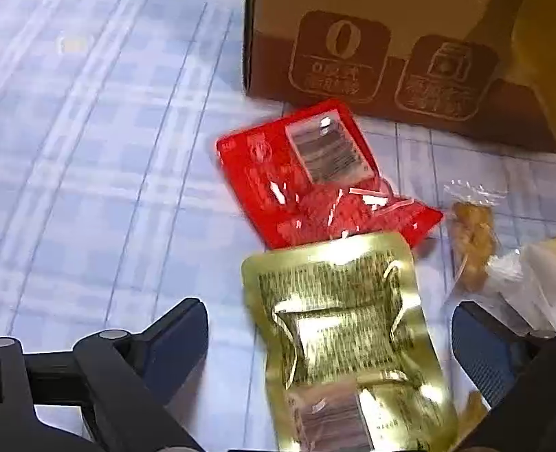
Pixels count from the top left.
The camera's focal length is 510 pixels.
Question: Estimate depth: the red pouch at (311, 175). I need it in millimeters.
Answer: 199 millimeters

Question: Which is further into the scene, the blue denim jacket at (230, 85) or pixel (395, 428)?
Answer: no blue denim jacket in view

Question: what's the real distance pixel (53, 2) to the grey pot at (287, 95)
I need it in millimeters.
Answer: no grey pot visible

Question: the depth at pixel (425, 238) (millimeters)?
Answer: 194 millimeters

